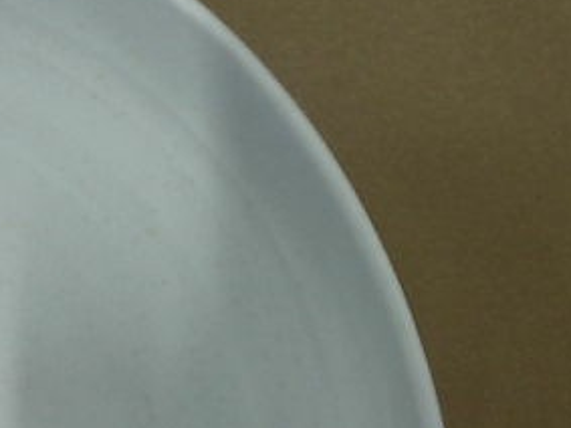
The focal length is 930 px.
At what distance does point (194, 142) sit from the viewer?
0.151m

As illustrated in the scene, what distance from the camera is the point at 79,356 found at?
0.167 meters

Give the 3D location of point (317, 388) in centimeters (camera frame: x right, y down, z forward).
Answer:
(0.5, 2.7, 15.1)

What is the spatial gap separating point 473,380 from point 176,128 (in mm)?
66

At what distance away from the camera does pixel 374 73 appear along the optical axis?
0.537ft

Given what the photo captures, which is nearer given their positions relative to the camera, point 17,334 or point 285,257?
point 285,257

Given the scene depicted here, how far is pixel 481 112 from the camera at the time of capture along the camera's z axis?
16.2 cm

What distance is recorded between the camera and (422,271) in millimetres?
163

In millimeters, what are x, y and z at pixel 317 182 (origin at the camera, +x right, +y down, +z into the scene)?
(5, -5, 138)

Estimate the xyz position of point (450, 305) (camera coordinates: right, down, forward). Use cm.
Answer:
(2.8, 1.6, 16.2)

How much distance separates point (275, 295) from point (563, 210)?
0.052 m

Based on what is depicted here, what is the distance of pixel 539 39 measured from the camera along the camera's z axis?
0.526 ft

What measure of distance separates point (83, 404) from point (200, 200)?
44mm

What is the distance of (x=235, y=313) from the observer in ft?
0.515

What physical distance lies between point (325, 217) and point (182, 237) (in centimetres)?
3.0

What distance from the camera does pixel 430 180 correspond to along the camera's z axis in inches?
6.40

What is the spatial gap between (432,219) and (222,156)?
39mm

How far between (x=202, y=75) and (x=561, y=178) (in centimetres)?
6.4

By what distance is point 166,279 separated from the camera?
6.33 inches
